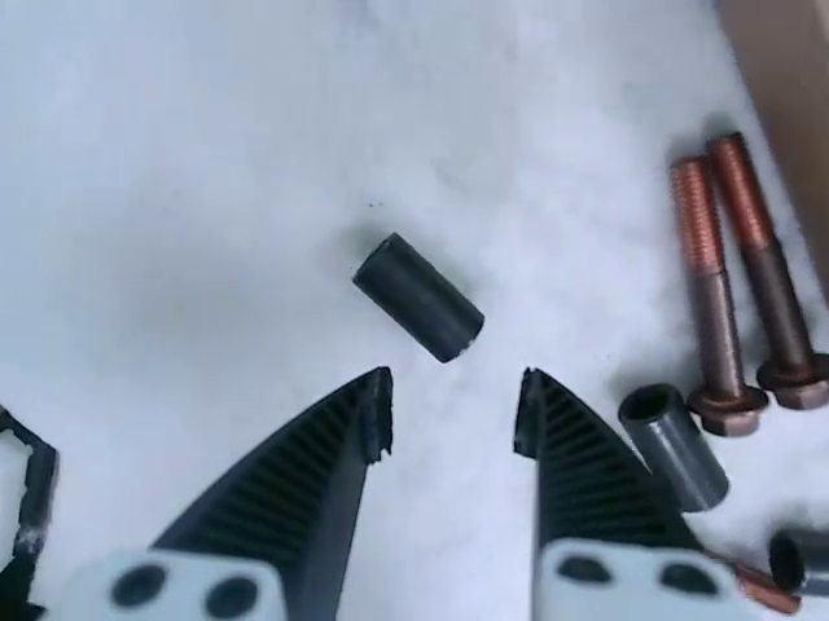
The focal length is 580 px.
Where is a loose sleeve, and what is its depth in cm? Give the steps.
Pixel: (420, 316)
Endpoints: (370, 253), (470, 346)
Size in the image = √((470 - 370)² + (346 - 253)²) = 137 px
Physical size ≈ 3.7 cm
Depth = focal length · physical size / size in the image = 580 · 3.7 / 137 = 15.7 cm
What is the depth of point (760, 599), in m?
0.19
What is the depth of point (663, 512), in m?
0.09
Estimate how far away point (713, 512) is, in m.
0.18
